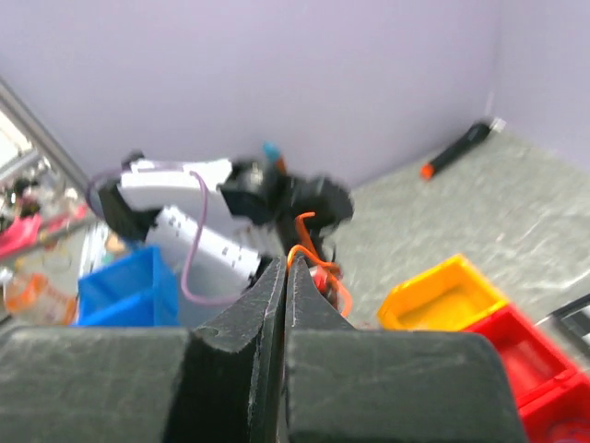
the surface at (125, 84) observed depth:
676mm.
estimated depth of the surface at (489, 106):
1019mm.
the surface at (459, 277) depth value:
660mm.
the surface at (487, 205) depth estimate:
812mm.
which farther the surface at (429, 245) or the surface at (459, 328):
The surface at (429, 245).
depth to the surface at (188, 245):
621mm.
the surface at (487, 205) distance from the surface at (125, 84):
793mm.
